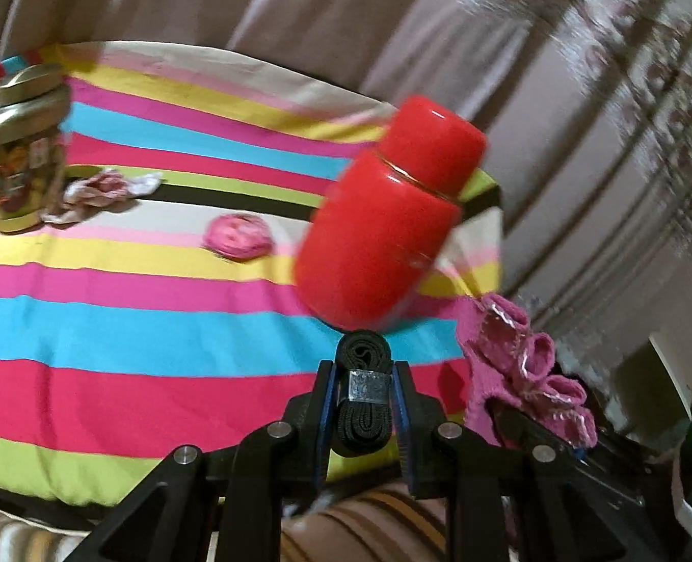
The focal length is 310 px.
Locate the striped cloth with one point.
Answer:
(112, 332)

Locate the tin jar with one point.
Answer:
(21, 159)

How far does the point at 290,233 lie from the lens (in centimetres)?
40.6

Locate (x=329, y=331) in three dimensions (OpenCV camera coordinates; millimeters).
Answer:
(-17, 51, 318)

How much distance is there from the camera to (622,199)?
2.314 ft

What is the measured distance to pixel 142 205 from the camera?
323 mm

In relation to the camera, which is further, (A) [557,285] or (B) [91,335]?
(A) [557,285]

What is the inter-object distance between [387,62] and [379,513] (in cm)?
70.4

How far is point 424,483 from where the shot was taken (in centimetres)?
6.2

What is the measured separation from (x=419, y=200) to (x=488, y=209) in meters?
0.287

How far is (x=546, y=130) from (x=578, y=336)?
4.594 feet

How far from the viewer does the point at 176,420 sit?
19.3cm

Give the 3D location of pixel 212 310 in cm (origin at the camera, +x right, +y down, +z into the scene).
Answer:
(-12.4, 2.7, 27.4)

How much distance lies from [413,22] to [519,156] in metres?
0.381

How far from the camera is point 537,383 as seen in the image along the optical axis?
5.25 inches

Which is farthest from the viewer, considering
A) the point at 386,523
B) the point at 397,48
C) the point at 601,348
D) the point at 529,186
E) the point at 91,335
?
the point at 601,348

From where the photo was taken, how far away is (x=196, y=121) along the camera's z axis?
468mm

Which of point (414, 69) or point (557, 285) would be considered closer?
point (414, 69)

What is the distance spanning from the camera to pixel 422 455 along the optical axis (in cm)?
7.0
